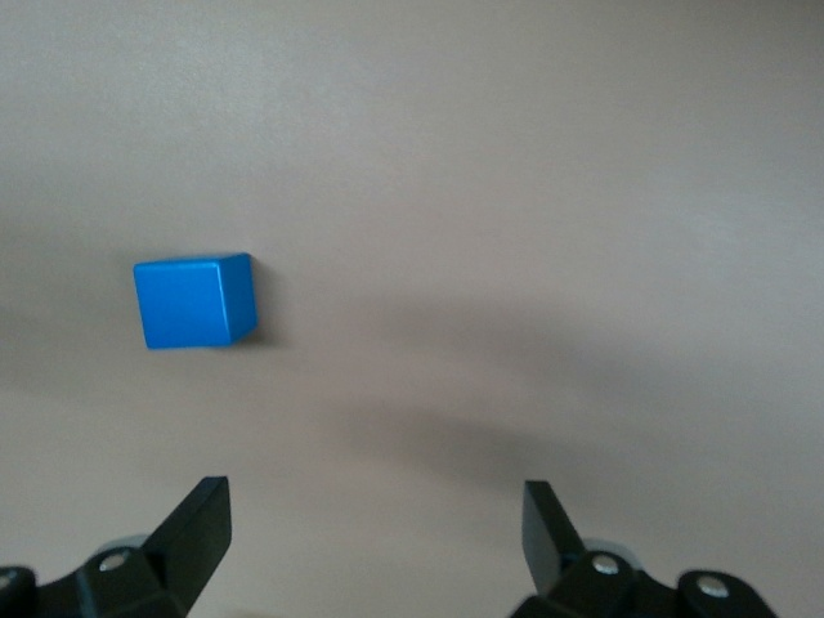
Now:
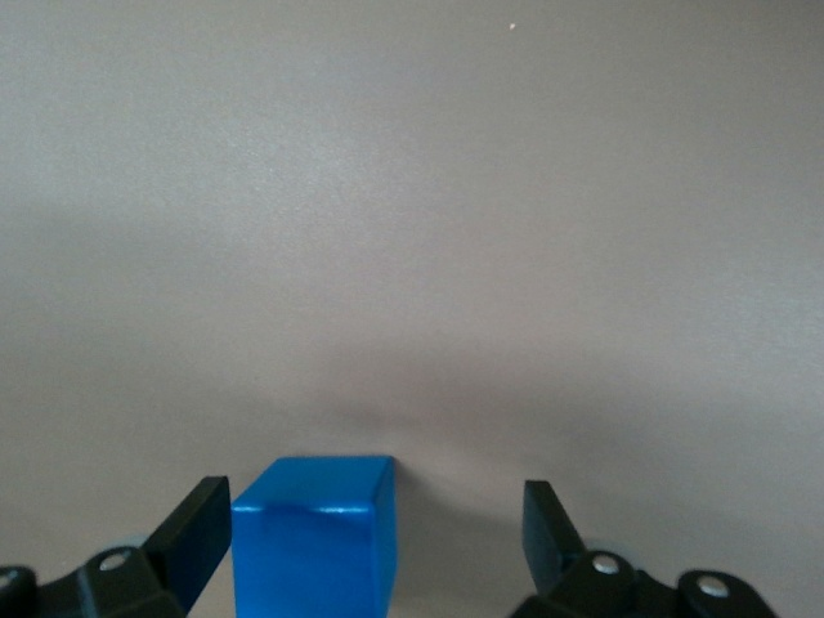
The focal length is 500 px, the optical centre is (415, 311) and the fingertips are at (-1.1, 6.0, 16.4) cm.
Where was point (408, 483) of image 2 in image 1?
[266, 275]
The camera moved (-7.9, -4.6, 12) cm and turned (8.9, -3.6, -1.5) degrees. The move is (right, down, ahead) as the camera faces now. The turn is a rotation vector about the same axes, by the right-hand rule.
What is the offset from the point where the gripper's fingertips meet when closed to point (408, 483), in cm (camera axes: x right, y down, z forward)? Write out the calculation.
In image 1: (266, 275)
Lens distortion: small
With the camera's turn undone = (266, 275) rotated by (-8.9, 3.6, 1.5) degrees = (300, 349)
Disparity in y = 349 - 483 = -134 px
Pixels from centre = 349 - 311 = 38 px
Depth = (focal length * move down - pixels from centre * move ahead) / disparity = (500 * (-4.6) - 38 * 12) / (-134) = (-2300 - 456) / (-134) = -2756 / (-134) = 20.6 cm
Right of the camera = (x - centre x) * depth / focal length = (408 - 415) * 20.6 / 500 = -0.3 cm
Down from the camera = (y - centre y) * depth / focal length = (483 - 311) * 20.6 / 500 = 7.1 cm
From the fingertips = (right, down, depth) - fingertips = (-0.3, 7.1, 20.6) - (-1.1, 6.0, 16.4) = (0.8, 1.1, 4.2) cm
Between the fingers? no
